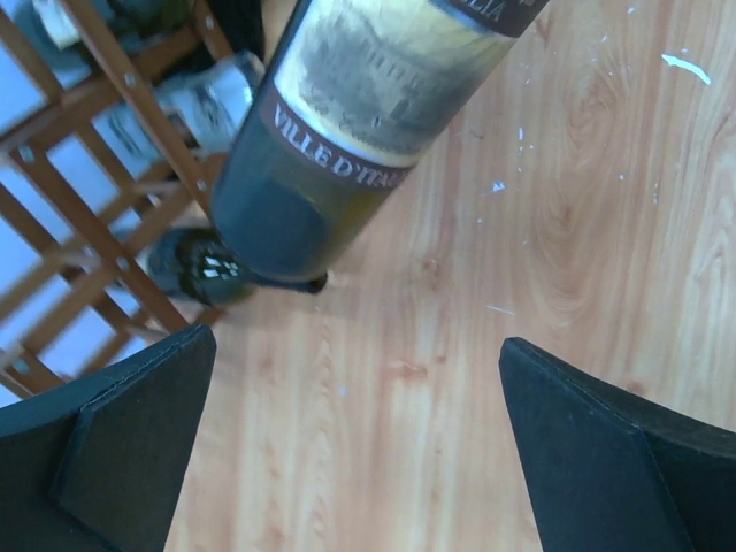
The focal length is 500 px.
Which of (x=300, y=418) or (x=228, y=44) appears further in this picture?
(x=300, y=418)

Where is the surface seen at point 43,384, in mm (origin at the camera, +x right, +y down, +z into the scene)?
(-238, 80, 354)

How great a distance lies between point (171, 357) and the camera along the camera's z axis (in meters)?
0.12

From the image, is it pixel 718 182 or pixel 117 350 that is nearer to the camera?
pixel 718 182

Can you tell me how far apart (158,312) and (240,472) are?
23.0 centimetres

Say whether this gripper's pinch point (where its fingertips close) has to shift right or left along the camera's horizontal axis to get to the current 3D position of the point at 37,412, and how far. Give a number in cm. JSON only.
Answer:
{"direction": "left", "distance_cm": 5.2}

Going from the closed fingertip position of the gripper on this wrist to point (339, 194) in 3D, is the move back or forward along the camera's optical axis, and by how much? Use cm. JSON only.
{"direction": "forward", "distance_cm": 4.7}

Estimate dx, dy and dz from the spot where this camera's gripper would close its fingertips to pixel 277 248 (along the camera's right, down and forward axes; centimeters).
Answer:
(-3.6, -3.2, 7.0)

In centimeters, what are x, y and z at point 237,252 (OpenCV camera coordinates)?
(-6.1, -1.1, 23.1)

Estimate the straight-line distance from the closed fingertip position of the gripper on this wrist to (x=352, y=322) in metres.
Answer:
0.32

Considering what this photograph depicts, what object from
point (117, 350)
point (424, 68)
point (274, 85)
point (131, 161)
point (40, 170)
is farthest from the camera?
point (131, 161)

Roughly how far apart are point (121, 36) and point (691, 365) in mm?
479

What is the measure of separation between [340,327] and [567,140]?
249 mm

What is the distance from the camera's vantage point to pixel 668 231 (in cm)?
31.6

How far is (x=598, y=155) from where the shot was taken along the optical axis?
1.116 ft

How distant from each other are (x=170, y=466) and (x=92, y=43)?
37.6 centimetres

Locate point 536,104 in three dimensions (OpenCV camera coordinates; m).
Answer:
(0.123, -0.125, 0.365)

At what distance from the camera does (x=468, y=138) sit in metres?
0.40

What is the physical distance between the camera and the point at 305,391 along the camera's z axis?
19.55 inches

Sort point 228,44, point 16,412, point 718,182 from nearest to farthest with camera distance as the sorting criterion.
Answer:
point 16,412, point 718,182, point 228,44

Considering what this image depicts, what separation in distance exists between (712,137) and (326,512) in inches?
17.32

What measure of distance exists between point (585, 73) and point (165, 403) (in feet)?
1.14

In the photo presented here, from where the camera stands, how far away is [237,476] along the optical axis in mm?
556

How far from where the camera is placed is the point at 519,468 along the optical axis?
370 mm

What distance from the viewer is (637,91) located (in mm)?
326

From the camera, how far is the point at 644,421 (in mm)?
84

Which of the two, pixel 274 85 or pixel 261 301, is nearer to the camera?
pixel 274 85
